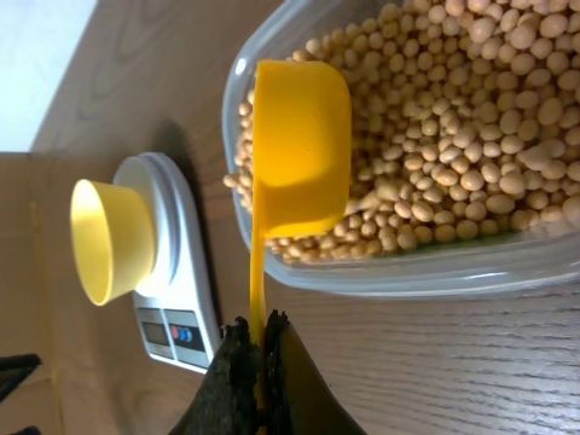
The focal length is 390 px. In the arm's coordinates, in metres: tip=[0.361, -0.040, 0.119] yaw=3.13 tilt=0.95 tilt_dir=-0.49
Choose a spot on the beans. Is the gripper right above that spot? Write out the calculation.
Beans: at (471, 121)
Going straight down, the gripper lands at: (480, 283)
Gap right in the image ≈ 0.012 m (as if seen from straight overhead; perspective puts the point's pixel left of the landing spot)
Gap up in the image ≈ 0.067 m
Image right, in the arm's axes = (cos(yaw), sin(yaw)) = (cos(3.13), sin(3.13)) = (-1.000, 0.012)
Image up, in the arm's axes = (-sin(yaw), cos(yaw)) = (-0.012, -1.000)
Move = gap right · image right + gap up · image up = 0.012 · (-1.000, 0.012) + 0.067 · (-0.012, -1.000) = (-0.013, -0.067) m
Goal = tip + move = (0.361, -0.040) + (-0.013, -0.067) = (0.348, -0.107) m
Length of the move = √((-0.013)² + (-0.067)²) = 0.068 m
Lined up (within 0.02 m)? 0.068 ≥ 0.02, so no
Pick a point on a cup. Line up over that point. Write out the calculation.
Cup: at (129, 242)
Going straight down, the gripper lands at: (480, 283)
Gap right in the image ≈ -0.253 m
Gap up in the image ≈ 0.001 m
Image right, in the arm's axes = (cos(yaw), sin(yaw)) = (cos(3.13), sin(3.13)) = (-1.000, 0.012)
Image up, in the arm's axes = (-sin(yaw), cos(yaw)) = (-0.012, -1.000)
Move = gap right · image right + gap up · image up = -0.253 · (-1.000, 0.012) + 0.001 · (-0.012, -1.000) = (0.253, -0.004) m
Goal = tip + move = (0.361, -0.040) + (0.253, -0.004) = (0.614, -0.044) m
Length of the move = √(0.253² + (-0.004)²) = 0.253 m
Lined up already (within 0.02 m)? 0.253 ≥ 0.02, so no
